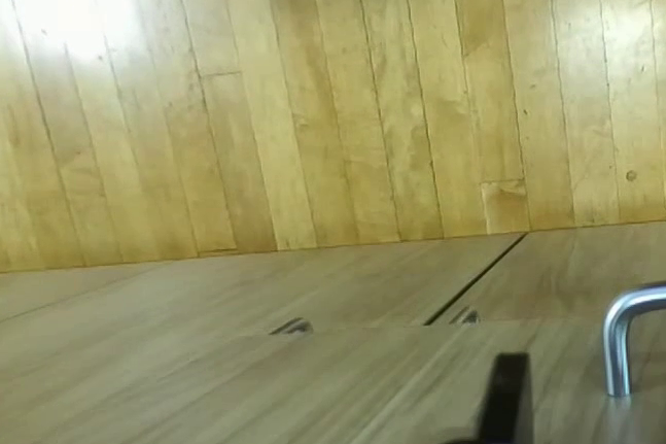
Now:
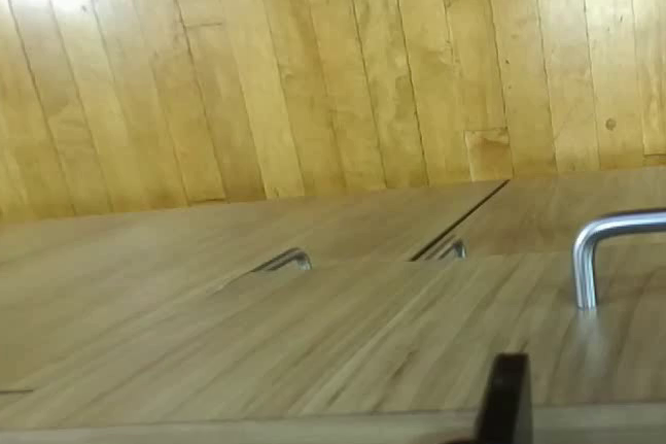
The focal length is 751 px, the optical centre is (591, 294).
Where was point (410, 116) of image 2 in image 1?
[425, 167]
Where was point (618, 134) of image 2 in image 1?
[638, 186]
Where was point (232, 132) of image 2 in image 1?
[244, 182]
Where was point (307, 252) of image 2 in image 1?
[310, 318]
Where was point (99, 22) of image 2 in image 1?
[114, 72]
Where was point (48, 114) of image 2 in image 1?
[61, 163]
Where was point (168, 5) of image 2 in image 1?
[184, 55]
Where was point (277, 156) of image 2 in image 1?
[289, 206]
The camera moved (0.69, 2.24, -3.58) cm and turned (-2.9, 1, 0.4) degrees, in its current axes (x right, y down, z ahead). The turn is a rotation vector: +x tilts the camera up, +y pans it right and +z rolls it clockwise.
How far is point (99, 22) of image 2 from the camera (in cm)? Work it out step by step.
Same point in image 1: (114, 72)
Lens distortion: small
Corrected for the turn = (114, 72) rotated by (2.9, -1, -0.4) degrees = (86, 31)
Parallax in x = 86 - 99 = -13 px
Pixels from centre = 86 - 591 = -505 px
Depth = (focal length * move right - pixels from centre * move ahead) / parallax = (751 * 0.69 - (-505) * (-3.58)) / (-13) = (518.19 - 1807.9) / (-13) = -1289.71 / (-13) = 99.2 cm
